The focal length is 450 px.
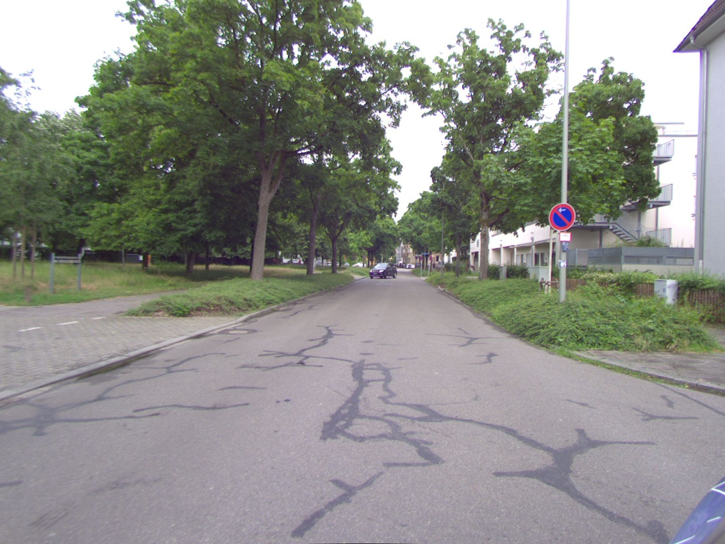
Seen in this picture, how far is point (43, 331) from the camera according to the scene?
867 cm

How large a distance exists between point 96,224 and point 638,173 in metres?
25.7

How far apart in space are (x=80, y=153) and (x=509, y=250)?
43605 mm

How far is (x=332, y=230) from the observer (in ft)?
125

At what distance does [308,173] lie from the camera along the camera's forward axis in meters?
20.6

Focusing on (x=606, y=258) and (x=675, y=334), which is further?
(x=606, y=258)

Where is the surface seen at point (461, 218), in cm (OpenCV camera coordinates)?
(747, -388, 3369)

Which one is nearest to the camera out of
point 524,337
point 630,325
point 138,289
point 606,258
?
point 630,325

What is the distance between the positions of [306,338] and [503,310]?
6.94 metres

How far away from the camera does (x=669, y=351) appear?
7.84 meters

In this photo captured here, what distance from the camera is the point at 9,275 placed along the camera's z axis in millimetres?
15971

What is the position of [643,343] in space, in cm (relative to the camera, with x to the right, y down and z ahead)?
(507, 124, 809)

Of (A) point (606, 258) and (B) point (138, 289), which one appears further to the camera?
(A) point (606, 258)

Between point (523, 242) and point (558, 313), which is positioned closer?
point (558, 313)

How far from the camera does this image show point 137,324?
10.1 meters

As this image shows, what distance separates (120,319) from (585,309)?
10369mm

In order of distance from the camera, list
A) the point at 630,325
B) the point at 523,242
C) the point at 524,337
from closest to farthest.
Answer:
the point at 630,325
the point at 524,337
the point at 523,242

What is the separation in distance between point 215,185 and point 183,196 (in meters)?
2.25

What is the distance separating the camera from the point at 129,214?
22968 mm

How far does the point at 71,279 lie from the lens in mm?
17557

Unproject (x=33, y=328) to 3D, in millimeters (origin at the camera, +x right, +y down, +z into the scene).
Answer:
(-6479, 1073, 8896)

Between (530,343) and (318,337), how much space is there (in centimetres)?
422

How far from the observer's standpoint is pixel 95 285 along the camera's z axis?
16.9m
